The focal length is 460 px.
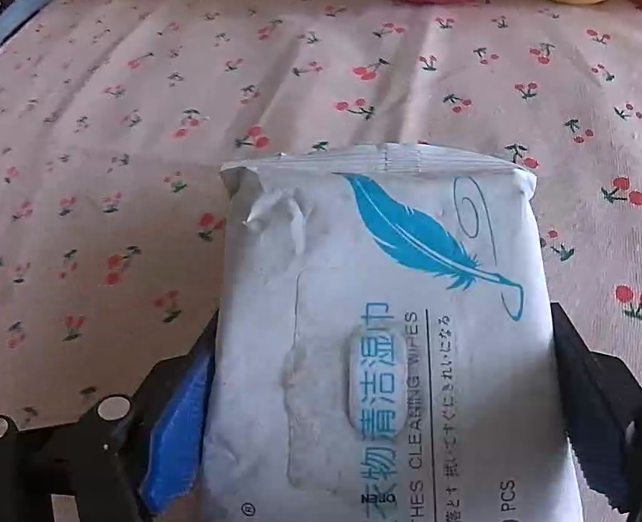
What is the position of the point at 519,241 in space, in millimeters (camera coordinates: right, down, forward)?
(48, -4, 105)

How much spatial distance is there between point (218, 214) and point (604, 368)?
0.463ft

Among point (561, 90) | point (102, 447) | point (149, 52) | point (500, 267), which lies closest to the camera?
point (102, 447)

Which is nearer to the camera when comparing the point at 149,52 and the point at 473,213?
the point at 473,213

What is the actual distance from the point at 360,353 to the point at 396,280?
1.9 centimetres

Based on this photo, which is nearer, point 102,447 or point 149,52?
point 102,447

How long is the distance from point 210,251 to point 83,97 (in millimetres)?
162

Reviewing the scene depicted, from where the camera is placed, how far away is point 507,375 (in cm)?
9.1

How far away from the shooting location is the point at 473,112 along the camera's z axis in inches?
7.01

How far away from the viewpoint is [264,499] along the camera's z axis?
0.09m

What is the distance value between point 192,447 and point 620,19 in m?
0.28

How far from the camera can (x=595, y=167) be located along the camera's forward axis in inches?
5.96

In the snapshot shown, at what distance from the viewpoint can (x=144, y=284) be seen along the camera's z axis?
0.542 ft

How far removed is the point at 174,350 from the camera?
0.488 feet

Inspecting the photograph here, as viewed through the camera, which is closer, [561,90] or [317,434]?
[317,434]

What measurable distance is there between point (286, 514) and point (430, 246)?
0.225 feet

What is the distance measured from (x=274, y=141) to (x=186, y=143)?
4.5 centimetres

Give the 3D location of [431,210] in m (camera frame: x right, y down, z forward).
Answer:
(0.027, -0.012, 0.111)

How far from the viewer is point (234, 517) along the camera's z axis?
0.08 metres

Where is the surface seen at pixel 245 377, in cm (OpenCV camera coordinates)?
(-1.7, 2.5, 9.7)

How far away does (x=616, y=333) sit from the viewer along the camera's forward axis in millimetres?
120

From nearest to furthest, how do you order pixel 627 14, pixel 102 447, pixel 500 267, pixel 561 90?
pixel 102 447
pixel 500 267
pixel 561 90
pixel 627 14

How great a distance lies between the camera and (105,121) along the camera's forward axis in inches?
8.91
